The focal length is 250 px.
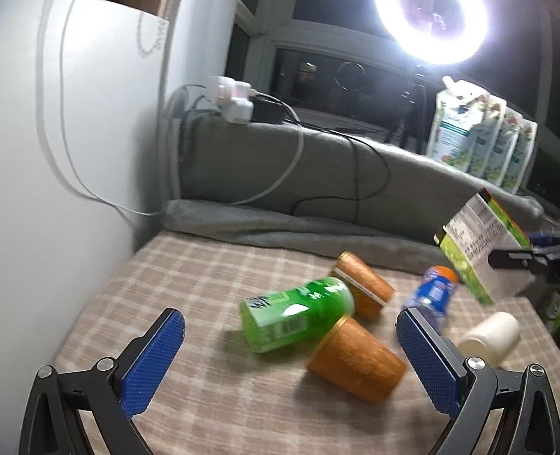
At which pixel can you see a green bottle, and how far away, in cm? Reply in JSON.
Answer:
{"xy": [296, 313], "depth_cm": 24.0}

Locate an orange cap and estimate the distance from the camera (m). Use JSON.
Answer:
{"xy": [447, 274], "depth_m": 0.320}

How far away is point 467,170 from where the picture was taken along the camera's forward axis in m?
0.475

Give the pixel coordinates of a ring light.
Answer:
(434,13)

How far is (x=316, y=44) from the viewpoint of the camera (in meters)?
0.895

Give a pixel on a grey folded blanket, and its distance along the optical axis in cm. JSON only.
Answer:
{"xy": [337, 194], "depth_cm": 42.6}

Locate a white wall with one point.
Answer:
[49,148]

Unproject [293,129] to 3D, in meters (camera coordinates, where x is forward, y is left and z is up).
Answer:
(0.396, -0.021, 0.162)

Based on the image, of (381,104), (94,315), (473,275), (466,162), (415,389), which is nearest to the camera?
(473,275)

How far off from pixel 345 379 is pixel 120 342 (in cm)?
23.9

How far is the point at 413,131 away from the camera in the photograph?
44.6cm

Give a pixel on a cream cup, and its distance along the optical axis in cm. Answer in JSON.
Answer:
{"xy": [491, 336], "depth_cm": 20.4}

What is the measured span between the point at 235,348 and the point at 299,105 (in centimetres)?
111.3

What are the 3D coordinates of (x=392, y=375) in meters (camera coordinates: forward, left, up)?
(0.183, -0.100, -0.133)

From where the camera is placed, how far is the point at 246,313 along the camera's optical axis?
244 mm

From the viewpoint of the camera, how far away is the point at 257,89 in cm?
101.5

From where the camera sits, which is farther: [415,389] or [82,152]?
[82,152]

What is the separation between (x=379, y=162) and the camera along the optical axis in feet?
1.281

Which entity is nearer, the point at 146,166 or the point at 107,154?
the point at 107,154

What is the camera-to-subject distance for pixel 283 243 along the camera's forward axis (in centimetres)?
42.7

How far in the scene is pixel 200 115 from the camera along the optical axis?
0.405 meters

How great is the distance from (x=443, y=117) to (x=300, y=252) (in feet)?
1.488

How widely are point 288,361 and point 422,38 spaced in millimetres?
610
